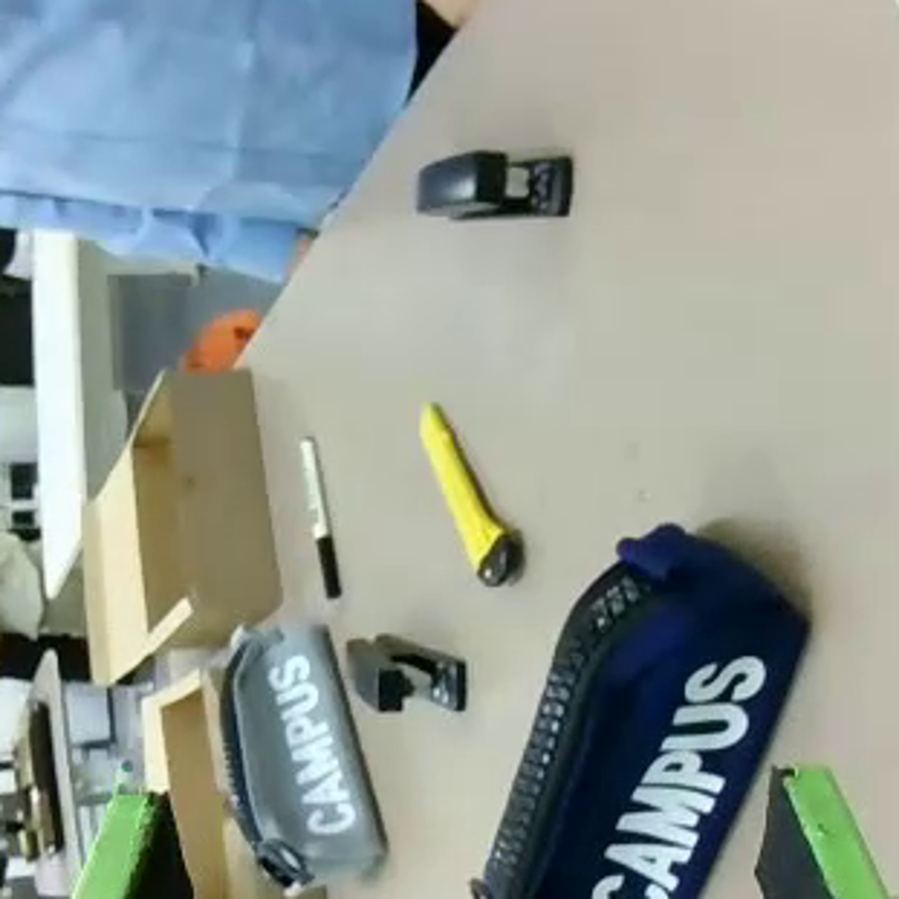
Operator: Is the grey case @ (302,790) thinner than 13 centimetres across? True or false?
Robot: true
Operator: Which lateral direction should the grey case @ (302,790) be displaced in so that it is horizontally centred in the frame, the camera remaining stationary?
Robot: right
